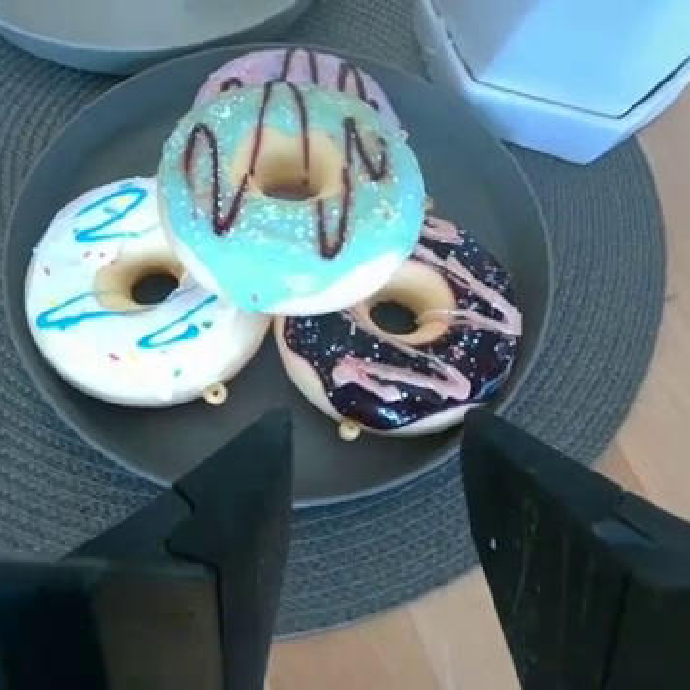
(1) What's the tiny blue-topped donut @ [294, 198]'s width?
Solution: 7.9 centimeters.
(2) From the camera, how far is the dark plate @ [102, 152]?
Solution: 25.0 centimeters.
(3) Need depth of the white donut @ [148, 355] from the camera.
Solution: 19.2 centimeters.
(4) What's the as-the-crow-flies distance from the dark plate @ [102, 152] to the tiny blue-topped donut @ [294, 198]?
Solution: 10.3 centimeters.
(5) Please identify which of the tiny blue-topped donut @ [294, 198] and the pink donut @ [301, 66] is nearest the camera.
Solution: The tiny blue-topped donut.
